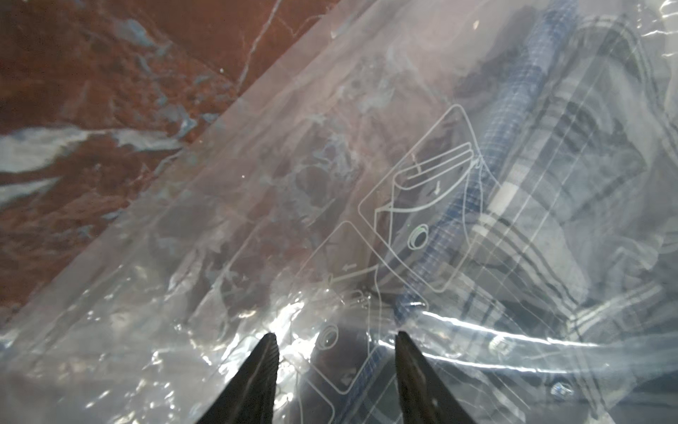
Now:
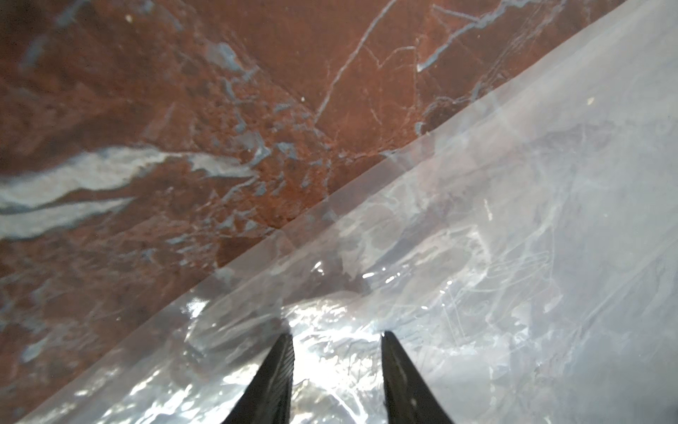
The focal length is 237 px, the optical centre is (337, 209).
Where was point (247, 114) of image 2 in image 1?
[167, 88]
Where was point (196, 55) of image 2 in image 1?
[104, 33]
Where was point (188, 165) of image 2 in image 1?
[113, 142]
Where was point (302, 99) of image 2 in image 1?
[221, 70]
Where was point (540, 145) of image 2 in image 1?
[457, 100]
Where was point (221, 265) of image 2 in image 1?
[163, 235]
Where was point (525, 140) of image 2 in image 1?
[443, 97]
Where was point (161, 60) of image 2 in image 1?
[67, 39]
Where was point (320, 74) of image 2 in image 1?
[235, 45]
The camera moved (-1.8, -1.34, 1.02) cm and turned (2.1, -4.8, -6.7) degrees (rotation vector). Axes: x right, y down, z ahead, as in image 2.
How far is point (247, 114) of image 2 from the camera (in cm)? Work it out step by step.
Match in image 1: (167, 88)
Lens distortion: small
Corrected for the turn = (167, 88) rotated by (-2.1, 4.8, 6.7) degrees = (212, 88)
Shift in x = 212 − 247 = -35 px
Pixels from centre = 212 − 337 = -125 px
Depth = (focal length × move right − pixels from centre × move ahead) ÷ shift = (237 × (-1.8) − (-125) × 1.02) ÷ (-35) = (-426.6 − (-127.5)) ÷ (-35) = -299.1 ÷ (-35) = 8.5 cm
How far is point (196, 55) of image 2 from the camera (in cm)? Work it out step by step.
Match in image 1: (104, 33)
Lens distortion: small, but non-square pixels can throw off triangulation
Depth by eye ≈ 7.3 cm
